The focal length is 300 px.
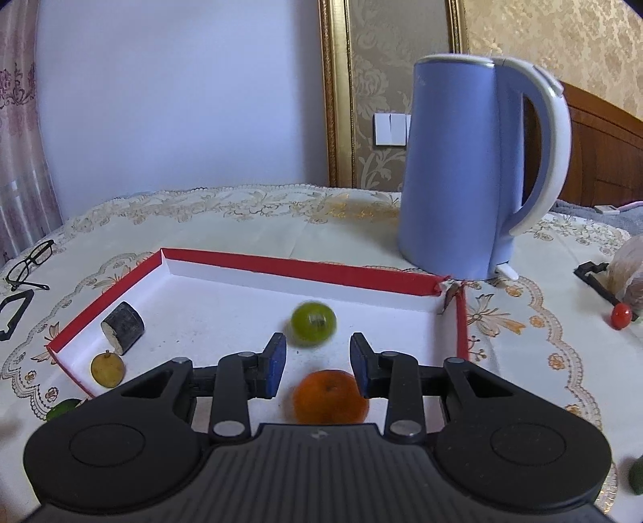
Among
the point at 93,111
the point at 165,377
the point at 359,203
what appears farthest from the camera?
the point at 93,111

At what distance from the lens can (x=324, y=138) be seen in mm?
856

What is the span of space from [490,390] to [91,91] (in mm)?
1321

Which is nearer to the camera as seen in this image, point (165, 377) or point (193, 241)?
point (165, 377)

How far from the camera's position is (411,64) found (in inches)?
25.50

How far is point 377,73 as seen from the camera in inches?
26.38

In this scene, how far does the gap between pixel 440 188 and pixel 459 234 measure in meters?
0.050

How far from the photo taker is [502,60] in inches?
7.13

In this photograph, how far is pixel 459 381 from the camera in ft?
0.238

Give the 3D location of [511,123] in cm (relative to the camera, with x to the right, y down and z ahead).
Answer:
(18.0, -13.5, 21.3)

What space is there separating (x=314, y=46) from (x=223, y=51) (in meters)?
0.280

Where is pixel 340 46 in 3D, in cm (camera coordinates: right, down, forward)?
(5.9, -57.8, 62.4)

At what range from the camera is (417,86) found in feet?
0.849

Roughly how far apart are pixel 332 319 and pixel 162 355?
0.148m

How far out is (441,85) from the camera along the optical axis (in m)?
0.229

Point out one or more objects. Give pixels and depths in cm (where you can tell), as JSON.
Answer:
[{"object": "red tomato", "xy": [621, 316]}, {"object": "blue kettle", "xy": [478, 169], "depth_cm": 24.3}, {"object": "green fruit", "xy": [314, 324], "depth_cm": 21.2}, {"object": "bag", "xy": [629, 274]}, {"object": "small yellow fruit", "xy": [107, 368], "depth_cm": 18.2}, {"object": "red tray", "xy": [281, 270], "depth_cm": 28.4}]

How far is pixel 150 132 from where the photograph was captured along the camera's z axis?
0.841m
